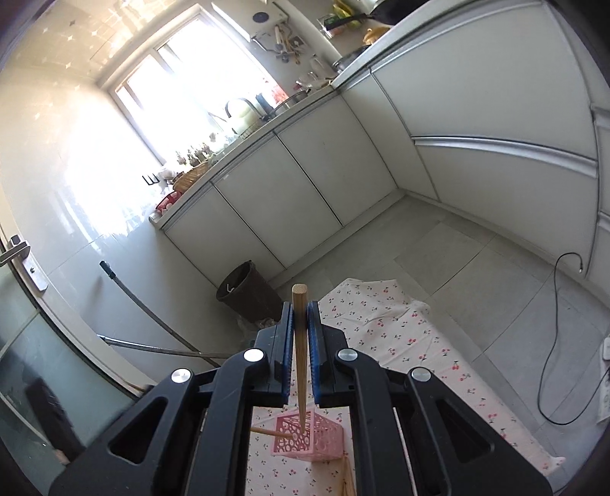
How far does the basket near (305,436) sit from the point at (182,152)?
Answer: 191.8 centimetres.
